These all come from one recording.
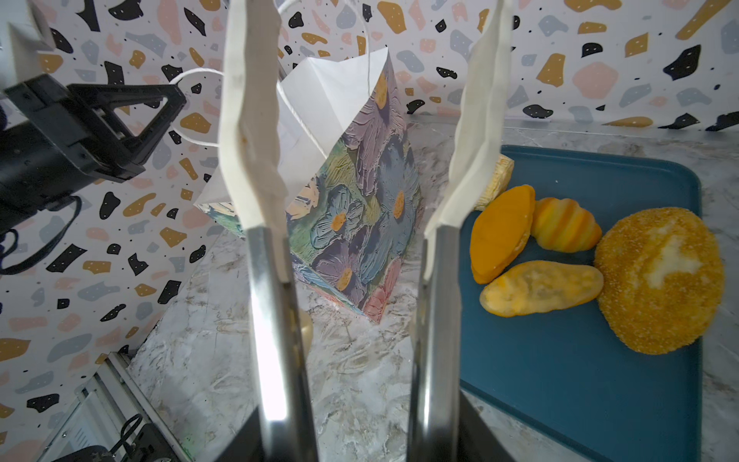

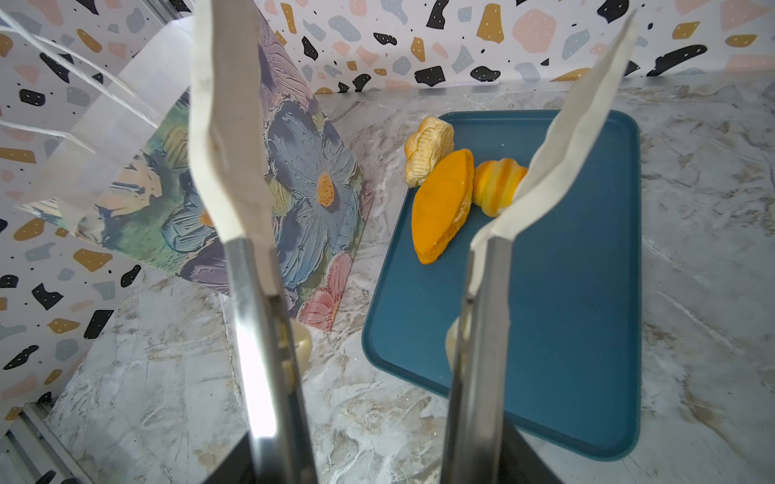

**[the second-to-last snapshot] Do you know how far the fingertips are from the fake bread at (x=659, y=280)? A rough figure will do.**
35 centimeters

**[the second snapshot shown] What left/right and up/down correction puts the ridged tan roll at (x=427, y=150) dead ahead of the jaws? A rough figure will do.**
Right by 6 centimeters / up by 3 centimeters

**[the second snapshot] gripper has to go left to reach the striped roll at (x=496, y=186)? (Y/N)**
N

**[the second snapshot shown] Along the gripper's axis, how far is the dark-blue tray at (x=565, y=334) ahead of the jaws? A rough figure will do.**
14 centimeters

